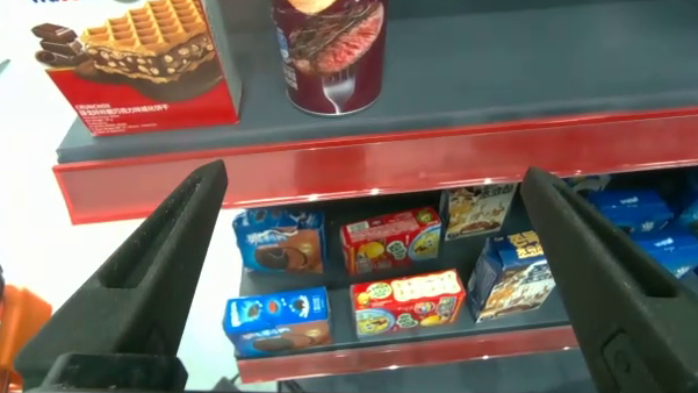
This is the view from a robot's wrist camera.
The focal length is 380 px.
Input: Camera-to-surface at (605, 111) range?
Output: Approximately 23.9 centimetres
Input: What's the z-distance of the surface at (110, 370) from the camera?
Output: Approximately 6.2 centimetres
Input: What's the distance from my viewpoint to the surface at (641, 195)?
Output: Approximately 51.9 centimetres
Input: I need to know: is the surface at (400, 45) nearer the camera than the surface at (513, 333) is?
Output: Yes
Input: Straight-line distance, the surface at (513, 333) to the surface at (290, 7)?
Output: Approximately 49.3 centimetres
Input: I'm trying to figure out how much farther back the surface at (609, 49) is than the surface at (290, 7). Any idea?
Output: Approximately 8.4 centimetres
